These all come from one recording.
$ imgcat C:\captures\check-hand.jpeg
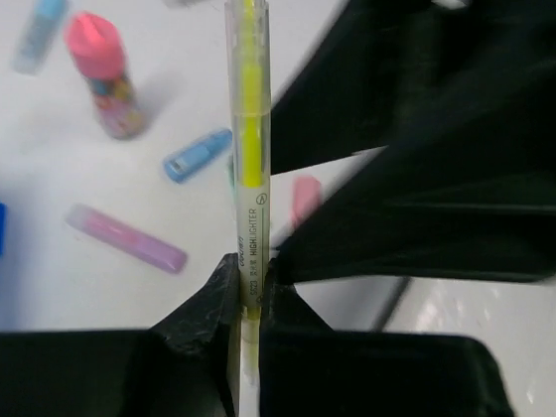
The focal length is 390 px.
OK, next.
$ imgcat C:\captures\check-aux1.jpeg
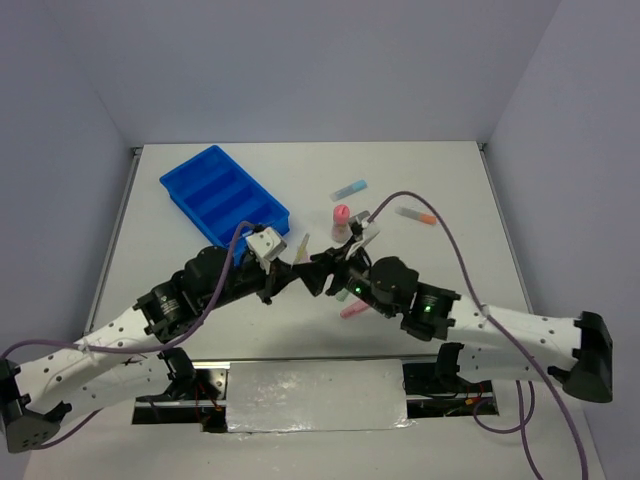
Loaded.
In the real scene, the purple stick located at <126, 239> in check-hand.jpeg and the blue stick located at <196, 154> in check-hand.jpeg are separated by 11.2 cm, point to point.
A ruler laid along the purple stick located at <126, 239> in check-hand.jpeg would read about 12.2 cm.
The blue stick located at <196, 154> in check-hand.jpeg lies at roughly 40.4 cm from the camera.
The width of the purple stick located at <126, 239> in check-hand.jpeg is 2.4 cm.
